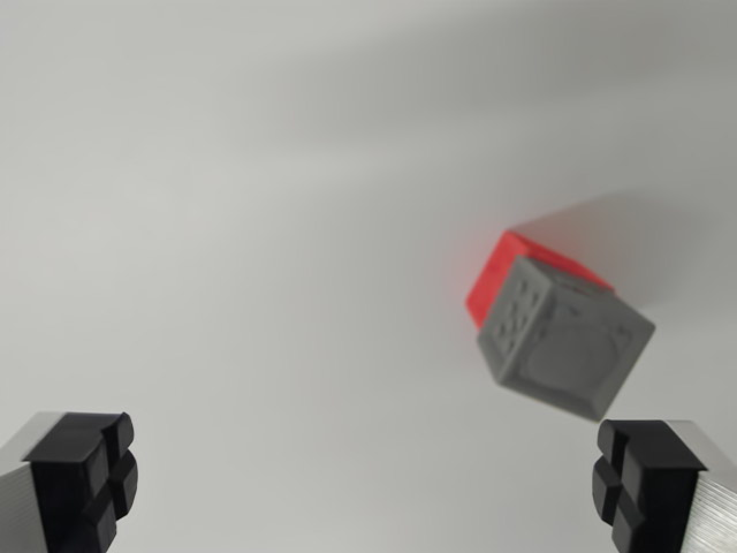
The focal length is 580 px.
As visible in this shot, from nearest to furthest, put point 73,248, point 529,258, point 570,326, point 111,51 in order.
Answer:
1. point 570,326
2. point 529,258
3. point 111,51
4. point 73,248

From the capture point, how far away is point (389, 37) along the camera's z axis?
0.33 m

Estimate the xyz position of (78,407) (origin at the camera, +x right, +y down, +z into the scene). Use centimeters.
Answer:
(-19.6, 8.5, 38.6)

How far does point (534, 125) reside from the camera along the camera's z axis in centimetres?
34.2

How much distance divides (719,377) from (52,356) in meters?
0.43

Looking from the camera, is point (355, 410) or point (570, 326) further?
point (355, 410)

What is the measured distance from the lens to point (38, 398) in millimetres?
383

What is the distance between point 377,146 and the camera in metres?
0.34

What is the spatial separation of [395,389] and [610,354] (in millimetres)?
158

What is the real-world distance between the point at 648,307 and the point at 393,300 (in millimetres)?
164

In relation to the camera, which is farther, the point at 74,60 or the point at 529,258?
the point at 74,60

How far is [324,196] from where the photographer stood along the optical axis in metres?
0.35

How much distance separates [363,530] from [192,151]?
0.28 meters

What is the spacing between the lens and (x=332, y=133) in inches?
13.40

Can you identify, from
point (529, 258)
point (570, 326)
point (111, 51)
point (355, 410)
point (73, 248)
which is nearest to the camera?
point (570, 326)

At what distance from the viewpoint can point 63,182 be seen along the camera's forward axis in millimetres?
345

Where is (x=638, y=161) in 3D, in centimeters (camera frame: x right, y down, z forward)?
(15.5, -6.9, 34.9)

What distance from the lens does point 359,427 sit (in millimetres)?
395

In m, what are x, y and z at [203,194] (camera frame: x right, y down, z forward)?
(-0.104, -0.050, 0.349)

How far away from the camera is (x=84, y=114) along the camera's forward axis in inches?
13.19

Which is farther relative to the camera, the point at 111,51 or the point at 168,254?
the point at 168,254

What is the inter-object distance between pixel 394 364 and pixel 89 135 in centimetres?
23.0
